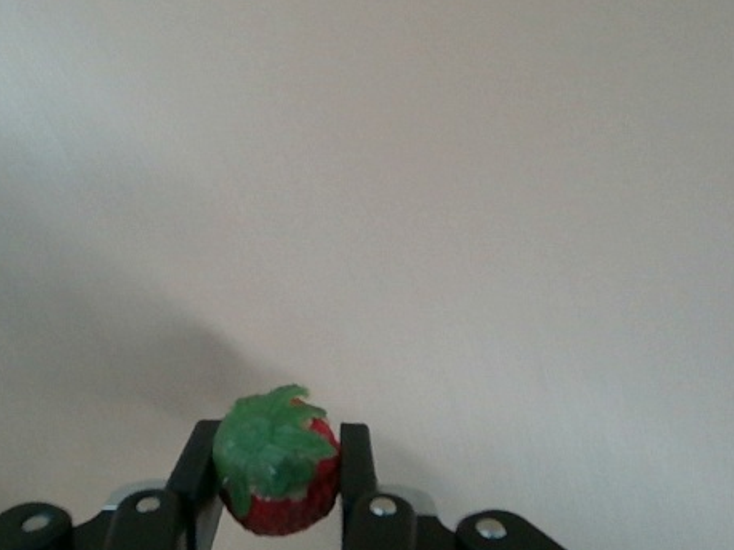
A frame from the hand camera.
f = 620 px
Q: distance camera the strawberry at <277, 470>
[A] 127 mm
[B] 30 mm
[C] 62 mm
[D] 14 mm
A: [A] 127 mm
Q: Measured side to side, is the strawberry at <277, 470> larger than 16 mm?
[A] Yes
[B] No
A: [A] Yes
